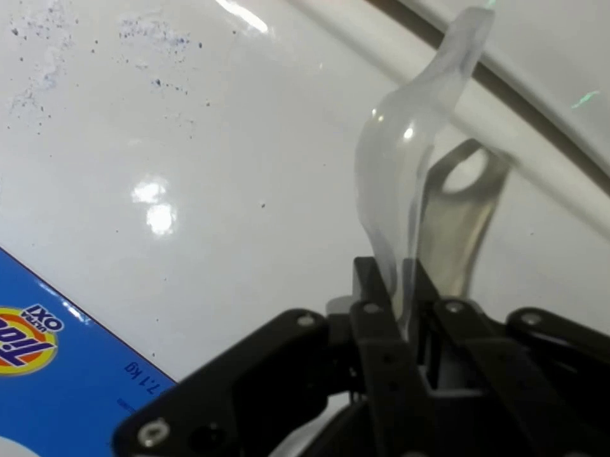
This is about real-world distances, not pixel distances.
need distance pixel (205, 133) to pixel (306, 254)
~79 mm
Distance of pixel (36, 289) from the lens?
~277 mm
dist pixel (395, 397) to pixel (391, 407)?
~3 mm
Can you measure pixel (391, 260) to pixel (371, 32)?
~123 mm
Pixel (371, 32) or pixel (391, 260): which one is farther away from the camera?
Pixel (371, 32)
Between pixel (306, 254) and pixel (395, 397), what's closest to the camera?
Pixel (395, 397)
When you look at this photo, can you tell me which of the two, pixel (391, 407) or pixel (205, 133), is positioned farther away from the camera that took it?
Pixel (205, 133)
